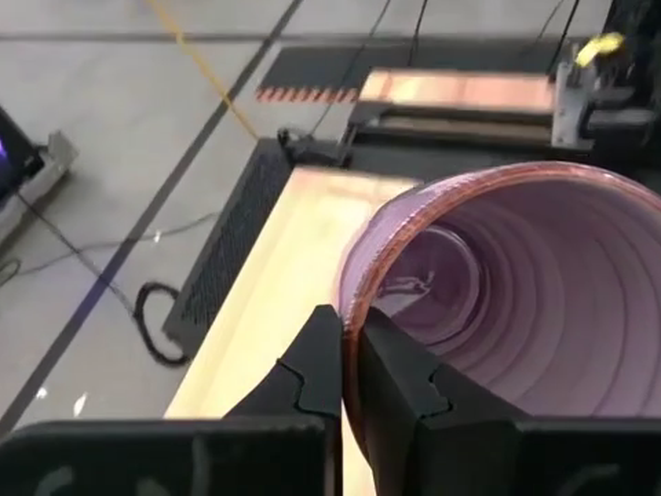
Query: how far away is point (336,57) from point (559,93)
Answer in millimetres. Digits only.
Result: 2033
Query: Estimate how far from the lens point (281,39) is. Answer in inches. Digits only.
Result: 107.2
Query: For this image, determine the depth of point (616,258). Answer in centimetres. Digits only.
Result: 12.6
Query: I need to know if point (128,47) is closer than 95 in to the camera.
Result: Nope.
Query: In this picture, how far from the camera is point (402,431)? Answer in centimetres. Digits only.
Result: 6.5
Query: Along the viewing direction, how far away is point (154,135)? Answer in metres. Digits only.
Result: 2.329
